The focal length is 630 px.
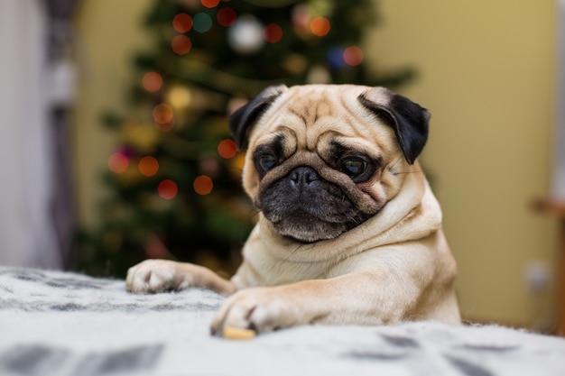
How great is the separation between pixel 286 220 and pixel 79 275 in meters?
0.59

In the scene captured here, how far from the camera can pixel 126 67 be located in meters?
4.68

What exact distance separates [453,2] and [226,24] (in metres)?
1.49

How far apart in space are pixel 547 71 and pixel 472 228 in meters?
1.11

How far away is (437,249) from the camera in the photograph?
1.47m

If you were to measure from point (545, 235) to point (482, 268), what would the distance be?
451 millimetres

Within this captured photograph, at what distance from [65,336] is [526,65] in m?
3.76

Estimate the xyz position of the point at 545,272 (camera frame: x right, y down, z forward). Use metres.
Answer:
(1.69, 0.55, 4.02)

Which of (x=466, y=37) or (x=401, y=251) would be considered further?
(x=466, y=37)

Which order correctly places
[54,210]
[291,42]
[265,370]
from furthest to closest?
[54,210] → [291,42] → [265,370]

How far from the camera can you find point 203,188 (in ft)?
12.4

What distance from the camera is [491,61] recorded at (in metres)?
3.98

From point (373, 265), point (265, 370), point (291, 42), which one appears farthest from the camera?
point (291, 42)

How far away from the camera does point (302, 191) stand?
55.1 inches

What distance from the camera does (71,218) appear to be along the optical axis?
14.4 ft

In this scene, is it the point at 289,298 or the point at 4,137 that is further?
the point at 4,137

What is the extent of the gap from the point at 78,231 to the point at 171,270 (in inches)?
119

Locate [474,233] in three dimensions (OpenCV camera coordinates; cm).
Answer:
(124, 30, 404)

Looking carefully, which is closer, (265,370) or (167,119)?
(265,370)

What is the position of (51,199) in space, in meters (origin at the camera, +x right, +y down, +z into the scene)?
(-1.59, 0.08, 4.32)

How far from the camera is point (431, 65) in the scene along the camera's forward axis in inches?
164

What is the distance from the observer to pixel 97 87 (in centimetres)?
470

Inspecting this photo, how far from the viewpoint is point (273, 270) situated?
1.52 metres
